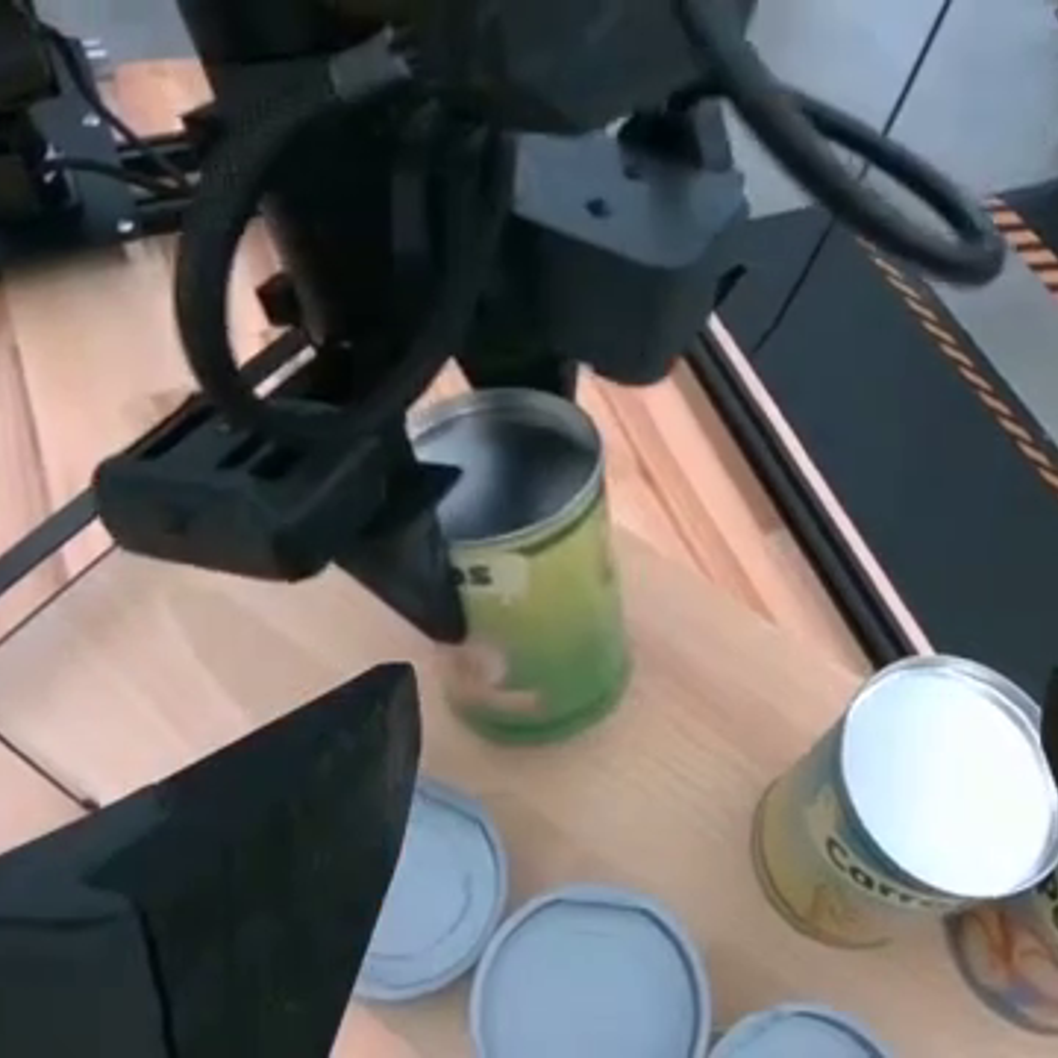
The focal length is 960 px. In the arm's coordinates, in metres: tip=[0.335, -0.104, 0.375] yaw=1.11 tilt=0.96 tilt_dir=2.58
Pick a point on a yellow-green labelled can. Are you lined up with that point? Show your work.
Yellow-green labelled can: pixel (536, 671)
Where the gripper would land if it went straight down: (599, 975)
Error right in the image ≈ -0.024 m
Error up in the image ≈ 0.085 m
Image right, in the arm's axes = (cos(yaw), sin(yaw)) = (cos(1.11), sin(1.11)) = (0.445, 0.896)
Image up, in the arm's axes = (-sin(yaw), cos(yaw)) = (-0.896, 0.445)
Move = error right × image right + error up × image up = -0.024 × (0.445, 0.896) + 0.085 × (-0.896, 0.445) = (-0.087, 0.016) m
New position = tip + move = (0.335, -0.104) + (-0.087, 0.016) = (0.248, -0.088) m
Length of the move = √((-0.087)² + 0.016²) = 0.088 m
Lined up (within 0.02 m)? 0.088 ≥ 0.02, so no
